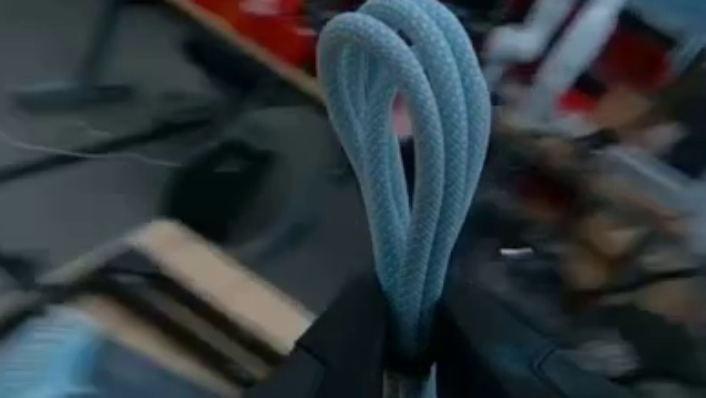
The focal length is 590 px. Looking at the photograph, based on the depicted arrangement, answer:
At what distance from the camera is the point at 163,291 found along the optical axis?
2.239ft

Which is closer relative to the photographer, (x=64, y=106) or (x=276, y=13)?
(x=276, y=13)

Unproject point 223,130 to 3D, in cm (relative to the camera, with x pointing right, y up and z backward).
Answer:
(-74.7, 39.4, -342.7)

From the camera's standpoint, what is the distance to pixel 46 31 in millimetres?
3423

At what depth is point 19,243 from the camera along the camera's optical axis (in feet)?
6.258

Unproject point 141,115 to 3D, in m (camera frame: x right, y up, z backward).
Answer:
(-1.112, 0.436, -3.120)

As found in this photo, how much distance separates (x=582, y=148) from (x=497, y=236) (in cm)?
107.9

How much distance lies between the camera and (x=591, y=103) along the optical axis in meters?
2.985

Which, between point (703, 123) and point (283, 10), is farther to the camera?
point (703, 123)

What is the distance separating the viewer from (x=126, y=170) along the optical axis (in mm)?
2605

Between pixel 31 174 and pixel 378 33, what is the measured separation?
248.1 cm

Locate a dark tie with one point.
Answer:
[407,364]

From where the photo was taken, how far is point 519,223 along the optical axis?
3.186 m

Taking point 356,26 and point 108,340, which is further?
point 108,340

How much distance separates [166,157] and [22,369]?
8.151ft

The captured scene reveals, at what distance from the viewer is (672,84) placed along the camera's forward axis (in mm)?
4333

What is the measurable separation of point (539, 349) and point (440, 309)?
2.1 cm

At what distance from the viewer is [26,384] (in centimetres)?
49.7
